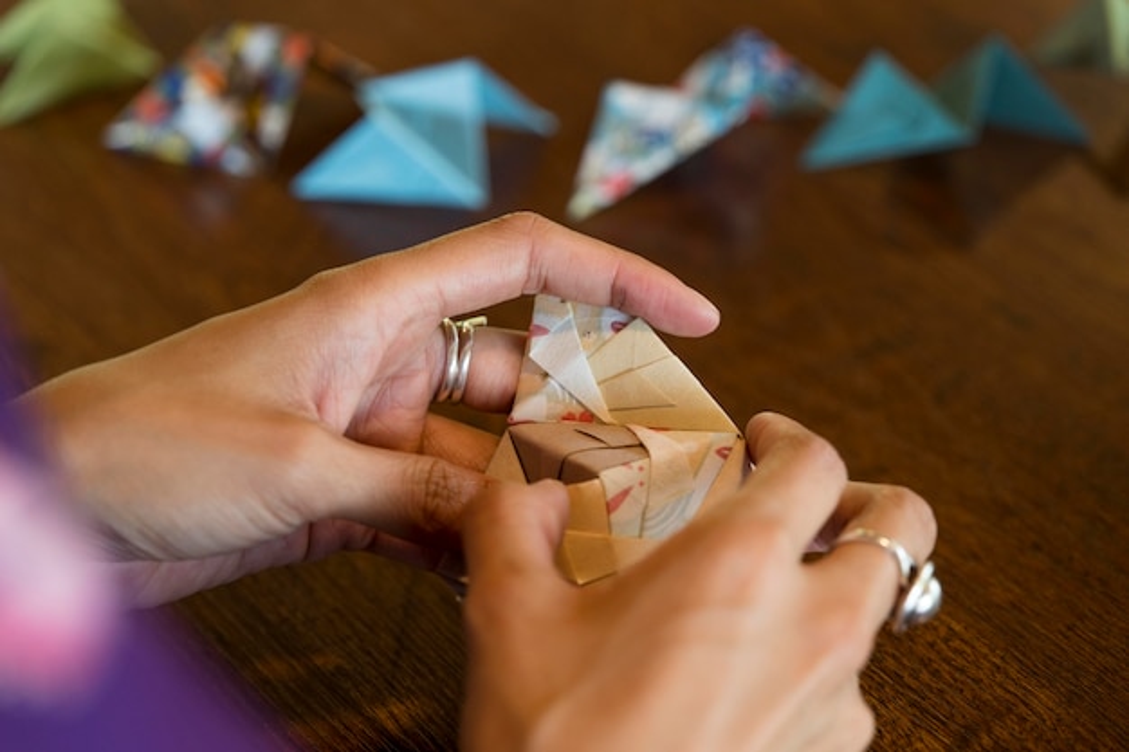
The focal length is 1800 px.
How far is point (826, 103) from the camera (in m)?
0.600
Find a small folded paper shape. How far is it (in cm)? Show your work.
Position in the image: (614, 433)
Endpoints: (549, 296), (660, 538)
Span in the image = √((660 − 549)² + (538 − 296)²) = 266 px
Real span ≈ 6.1 cm
Distance = focal length × real span ÷ span in the image = 1800 × 6.1 ÷ 266 = 41.3 cm
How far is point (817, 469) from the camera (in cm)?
36.2
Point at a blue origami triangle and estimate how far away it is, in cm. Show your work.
Position in the image: (421, 139)
Endpoints: (293, 190), (522, 98)
Span in the image = √((522 − 293)² + (190 − 98)²) = 247 px
Real span ≈ 7.8 cm
Distance = focal length × real span ÷ span in the image = 1800 × 7.8 ÷ 247 = 56.8 cm
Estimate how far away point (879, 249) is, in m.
0.539
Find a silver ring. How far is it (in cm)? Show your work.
Position in the image: (909, 581)
Endpoints: (862, 527), (931, 617)
Span in the image = √((931 − 862)² + (617 − 527)²) = 113 px
Real span ≈ 2.3 cm
Distance = focal length × real span ÷ span in the image = 1800 × 2.3 ÷ 113 = 36.6 cm
